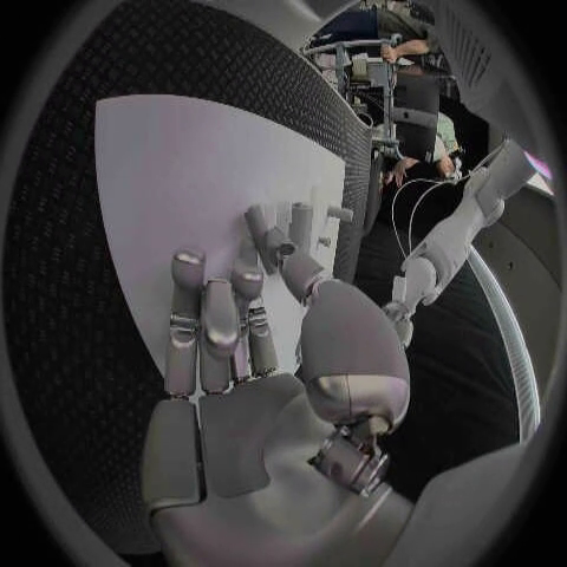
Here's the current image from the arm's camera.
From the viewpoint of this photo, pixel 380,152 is 94.4 cm away.
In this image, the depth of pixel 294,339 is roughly 29.7 cm.
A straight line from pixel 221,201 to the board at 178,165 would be 3.9 cm long.
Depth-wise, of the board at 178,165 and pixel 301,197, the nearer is the board at 178,165.
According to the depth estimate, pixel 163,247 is 8.6 cm from the camera.
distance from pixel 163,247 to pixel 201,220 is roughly 3.1 cm
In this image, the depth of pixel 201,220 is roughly 10.2 cm.
